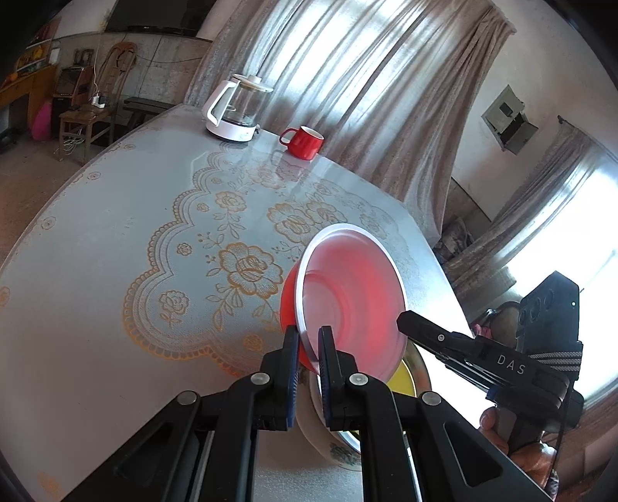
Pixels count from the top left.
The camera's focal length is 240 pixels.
Prompt: Give the pixel coordinates of a red bowl.
Response: [355, 294]

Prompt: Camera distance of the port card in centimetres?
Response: Not visible

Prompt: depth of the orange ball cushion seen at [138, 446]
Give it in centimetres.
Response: No orange ball cushion in view

Prompt: At which pixel can you see a round table, and how far away, in centimetres?
Response: [116, 251], 20.9 centimeters

Prompt: Find the depth of the red mug. Give it in centimetres.
Response: 60.3 centimeters

